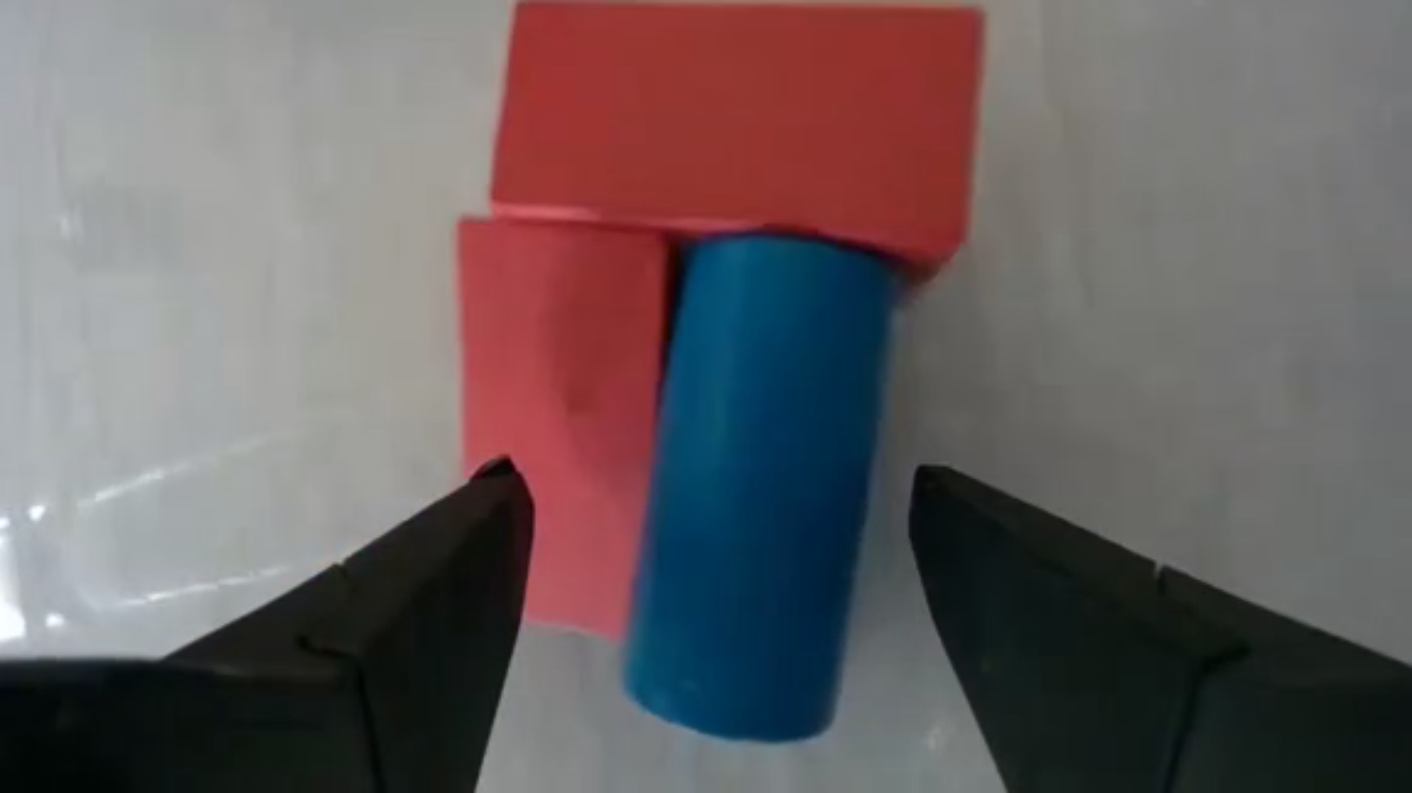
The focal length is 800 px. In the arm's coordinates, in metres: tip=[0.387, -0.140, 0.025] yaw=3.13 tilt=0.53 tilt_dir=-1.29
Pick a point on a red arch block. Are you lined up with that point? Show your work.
Red arch block: pixel (733, 116)
Where the gripper would land: (726, 496)
Error right in the image: about 0.002 m
Error up in the image: about 0.049 m
Image right, in the arm's axes = (cos(yaw), sin(yaw)) = (cos(3.13), sin(3.13)) = (-1.000, 0.012)
Image up, in the arm's axes = (-sin(yaw), cos(yaw)) = (-0.012, -1.000)
Move = error right * image right + error up * image up = 0.002 * (-1.000, 0.012) + 0.049 * (-0.012, -1.000) = (-0.003, -0.049) m
Target = tip + move = (0.387, -0.140) + (-0.003, -0.049) = (0.384, -0.189) m
Length of the move = sqrt((-0.003)^2 + (-0.049)^2) = 0.049 m
Lined up (within 0.02 m)? 0.049 >= 0.02, so no
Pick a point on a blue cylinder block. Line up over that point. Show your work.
Blue cylinder block: pixel (757, 499)
Where the gripper would land: (726, 496)
Error right in the image: about 0.004 m
Error up in the image: about 0.000 m
Image right, in the arm's axes = (cos(yaw), sin(yaw)) = (cos(3.13), sin(3.13)) = (-1.000, 0.012)
Image up, in the arm's axes = (-sin(yaw), cos(yaw)) = (-0.012, -1.000)
Move = error right * image right + error up * image up = 0.004 * (-1.000, 0.012) + 0.000 * (-0.012, -1.000) = (-0.004, 0.000) m
Target = tip + move = (0.387, -0.140) + (-0.004, 0.000) = (0.383, -0.140) m
Length of the move = sqrt((-0.004)^2 + 0.000^2) = 0.004 m
Lined up to begin with (within 0.02 m)? 0.004 < 0.02, so yes
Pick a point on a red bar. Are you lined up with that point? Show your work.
Red bar: pixel (561, 403)
Where the gripper would land: (726, 496)
Error right in the image: about -0.025 m
Error up in the image: about 0.014 m
Image right, in the arm's axes = (cos(yaw), sin(yaw)) = (cos(3.13), sin(3.13)) = (-1.000, 0.012)
Image up, in the arm's axes = (-sin(yaw), cos(yaw)) = (-0.012, -1.000)
Move = error right * image right + error up * image up = -0.025 * (-1.000, 0.012) + 0.014 * (-0.012, -1.000) = (0.025, -0.014) m
Target = tip + move = (0.387, -0.140) + (0.025, -0.014) = (0.412, -0.154) m
Length of the move = sqrt(0.025^2 + (-0.014)^2) = 0.029 m
Lined up (within 0.02 m)? 0.029 >= 0.02, so no
